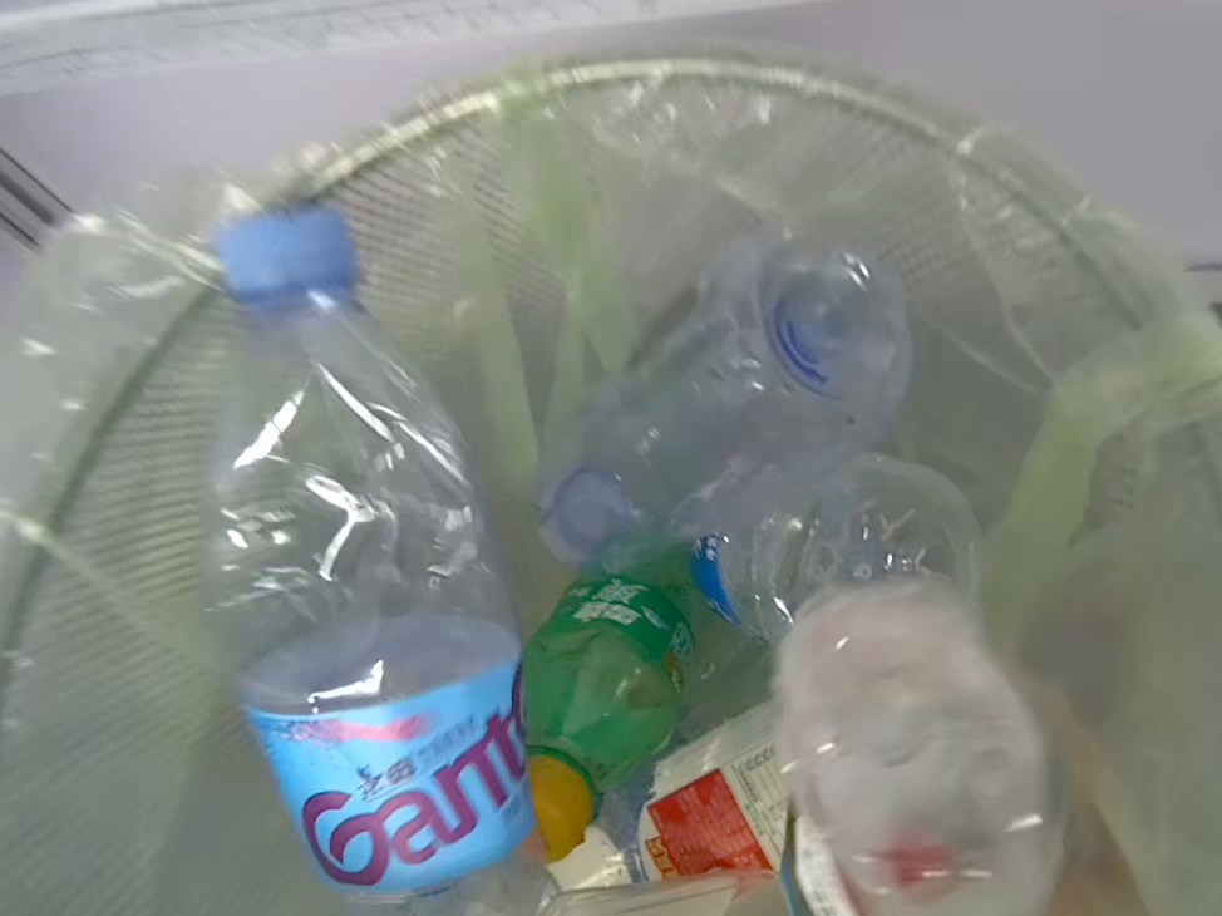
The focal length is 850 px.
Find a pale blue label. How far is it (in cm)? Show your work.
Pixel: (399, 777)
Endpoints: (289, 807), (525, 765)
Span in the image = sqrt((525 - 289)^2 + (807 - 765)^2) = 240 px
Actual span ≈ 5.9 cm
Distance = focal length * actual span / span in the image = 850 * 5.9 / 240 = 20.9 cm
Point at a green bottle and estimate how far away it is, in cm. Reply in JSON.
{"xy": [609, 658], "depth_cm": 29.4}
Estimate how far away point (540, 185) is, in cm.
22.6
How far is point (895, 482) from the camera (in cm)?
22.6
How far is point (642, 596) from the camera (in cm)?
31.1
